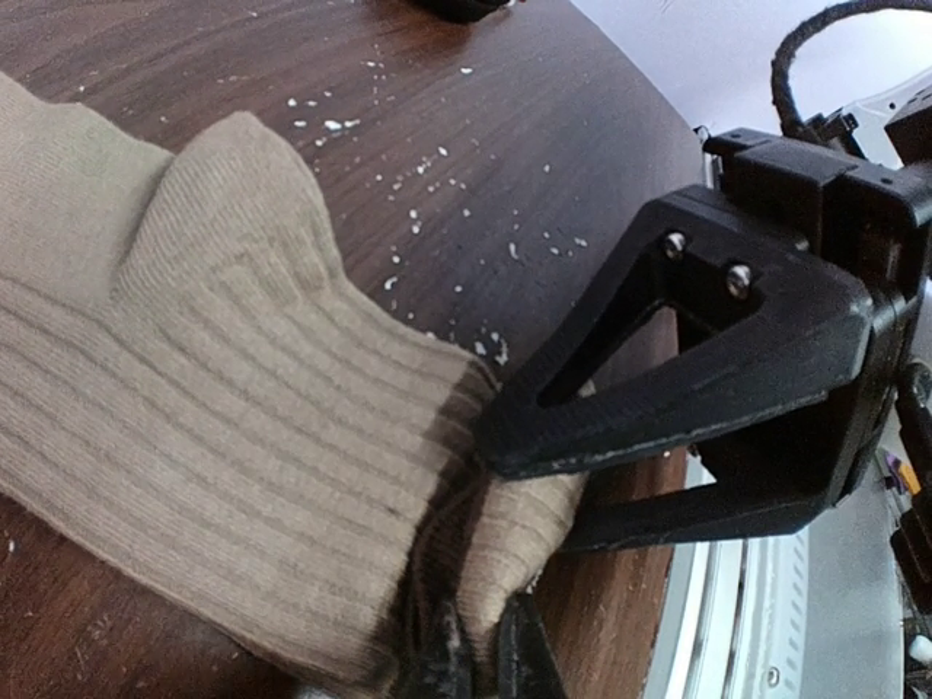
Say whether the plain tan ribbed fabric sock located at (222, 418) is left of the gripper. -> Yep.
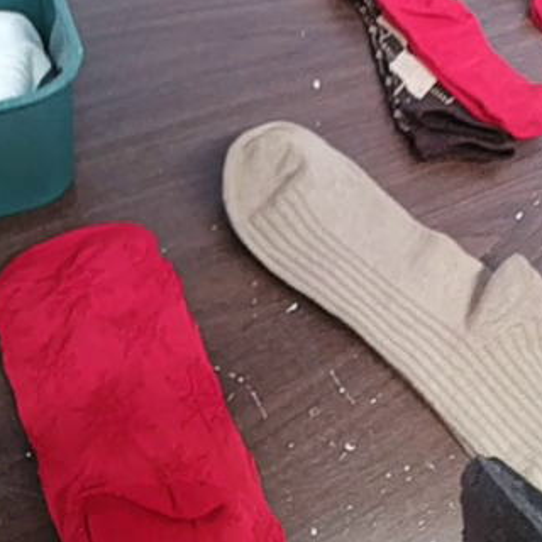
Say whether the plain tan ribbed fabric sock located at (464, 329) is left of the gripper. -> Nope.
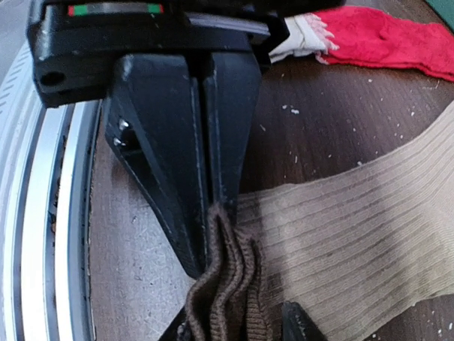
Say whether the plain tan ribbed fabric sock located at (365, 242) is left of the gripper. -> Nope.
